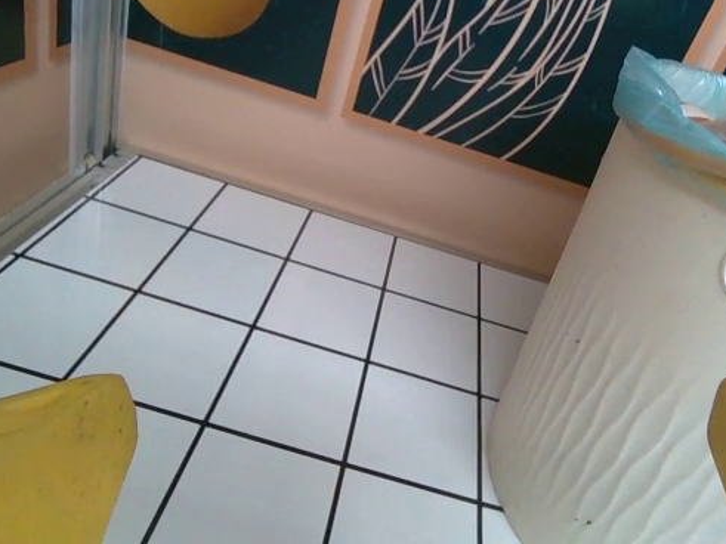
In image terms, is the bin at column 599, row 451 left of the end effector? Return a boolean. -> false
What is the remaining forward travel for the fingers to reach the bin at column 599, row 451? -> about 152 millimetres
